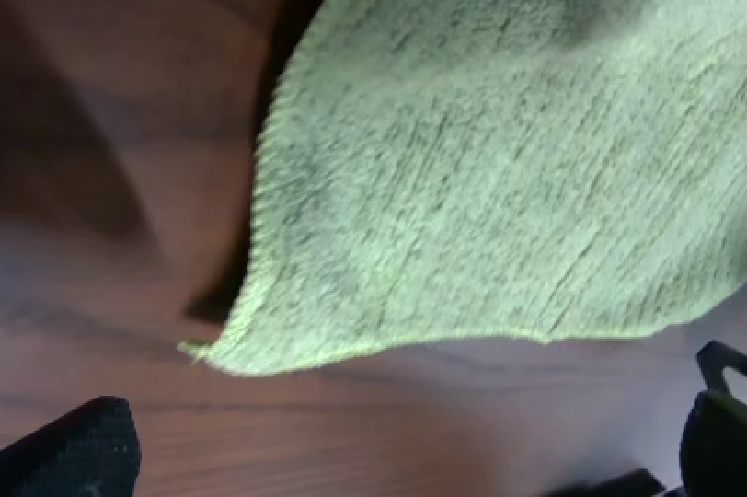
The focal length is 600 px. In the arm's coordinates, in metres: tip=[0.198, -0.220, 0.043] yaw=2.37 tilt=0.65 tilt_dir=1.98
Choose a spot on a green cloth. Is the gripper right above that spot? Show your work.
Green cloth: at (604, 54)
Where the gripper would land: (274, 265)
Gap right in the picture ≈ 0.097 m
Gap up in the picture ≈ 0.021 m
Picture right, in the arm's axes = (cos(yaw), sin(yaw)) = (cos(2.37), sin(2.37)) = (-0.717, 0.697)
Picture up, in the arm's axes = (-sin(yaw), cos(yaw)) = (-0.697, -0.717)
Move = gap right · picture right + gap up · picture up = 0.097 · (-0.717, 0.697) + 0.021 · (-0.697, -0.717) = (-0.084, 0.053) m
Goal = tip + move = (0.198, -0.220) + (-0.084, 0.053) = (0.114, -0.167) m
Length of the move = √((-0.084)² + 0.053²) = 0.099 m
Lined up (within 0.02 m)? 0.099 ≥ 0.02, so no
